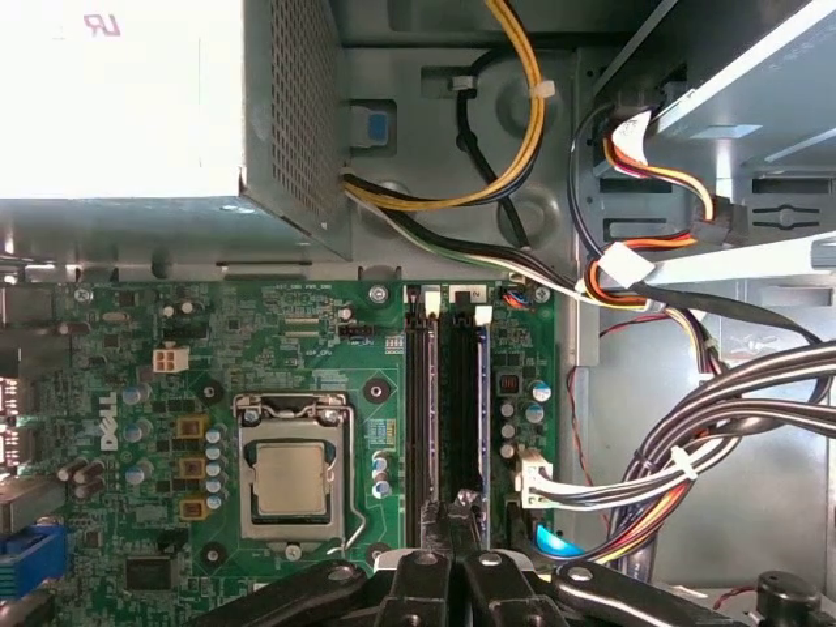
2 cm of clearance, enough for the square silver processor at pixel <289, 486>?
Options: Yes | No
=> No
What's the range from the camera to the green main board at pixel <251, 345>?
Options: 16.5 cm | 23.3 cm | 32.9 cm | 46.5 cm
=> 23.3 cm
